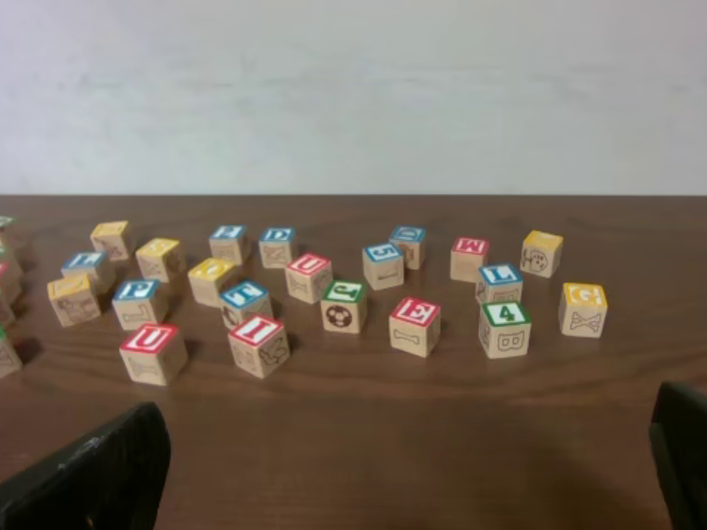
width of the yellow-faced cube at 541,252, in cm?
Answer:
~3.4 cm
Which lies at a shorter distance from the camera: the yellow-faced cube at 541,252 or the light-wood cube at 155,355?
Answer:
the light-wood cube
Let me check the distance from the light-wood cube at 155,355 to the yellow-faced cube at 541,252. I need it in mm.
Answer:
~326 mm
